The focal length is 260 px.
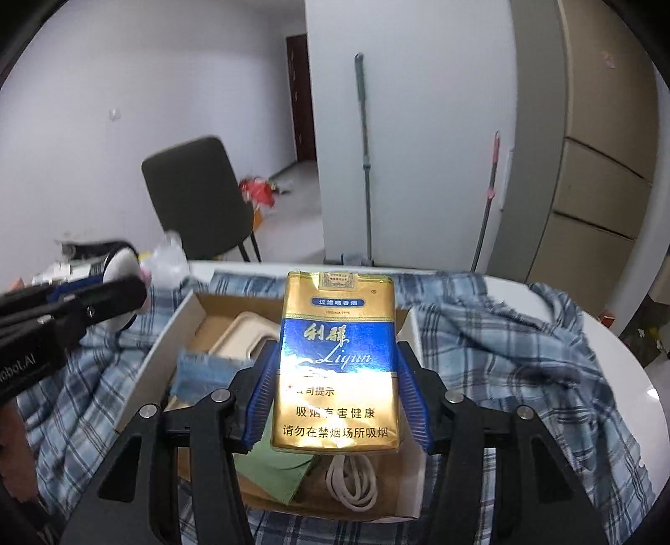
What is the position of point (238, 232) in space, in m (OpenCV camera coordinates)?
(-0.432, -0.218, 1.104)

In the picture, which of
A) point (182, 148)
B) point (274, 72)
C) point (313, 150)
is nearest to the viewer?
point (182, 148)

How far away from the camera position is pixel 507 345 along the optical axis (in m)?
0.20

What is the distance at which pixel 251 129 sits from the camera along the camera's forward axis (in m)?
2.52

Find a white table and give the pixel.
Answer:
(640,377)

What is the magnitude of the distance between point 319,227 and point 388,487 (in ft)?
6.65

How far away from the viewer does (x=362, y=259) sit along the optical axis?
145.8 cm

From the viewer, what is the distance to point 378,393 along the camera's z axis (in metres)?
0.10

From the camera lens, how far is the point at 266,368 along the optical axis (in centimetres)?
9.5

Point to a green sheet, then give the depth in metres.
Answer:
(276, 465), 0.140 metres

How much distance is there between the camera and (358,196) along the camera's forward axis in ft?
4.09

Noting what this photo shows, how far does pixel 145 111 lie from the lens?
3.799 feet

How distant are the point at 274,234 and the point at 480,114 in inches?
67.41

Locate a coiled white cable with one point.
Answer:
(352, 486)

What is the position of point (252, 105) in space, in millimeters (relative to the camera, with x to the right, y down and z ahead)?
(-951, -2035, 2394)

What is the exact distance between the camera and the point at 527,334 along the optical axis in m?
0.19

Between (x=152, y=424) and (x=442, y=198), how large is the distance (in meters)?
1.30

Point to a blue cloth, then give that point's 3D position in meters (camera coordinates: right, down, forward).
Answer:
(204, 373), at (-0.101, 0.073, 0.174)

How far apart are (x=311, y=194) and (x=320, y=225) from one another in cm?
76.8

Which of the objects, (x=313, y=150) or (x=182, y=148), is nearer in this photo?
(x=182, y=148)

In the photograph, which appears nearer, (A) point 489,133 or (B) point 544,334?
(B) point 544,334
